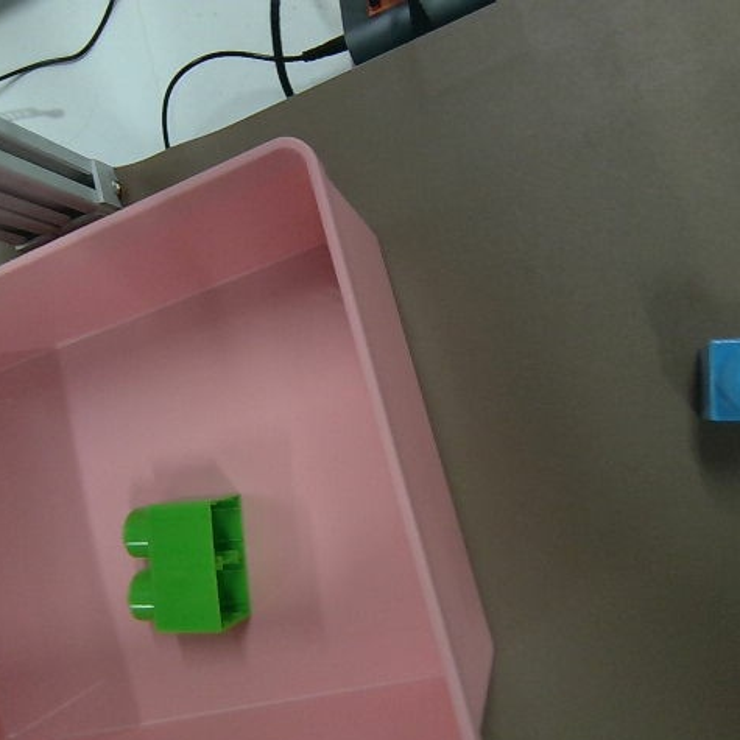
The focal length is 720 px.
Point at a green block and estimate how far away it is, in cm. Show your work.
Location: (190, 591)
Edges: (179, 502), (191, 631)
Apparent size = √((191 - 179)² + (631 - 502)²) = 130 px
True size ≈ 6.3 cm
Distance from the camera = focal length · true size / apparent size = 720 · 6.3 / 130 = 34.9 cm
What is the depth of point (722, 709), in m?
0.30
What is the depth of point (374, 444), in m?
0.36
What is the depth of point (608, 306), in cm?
32.5
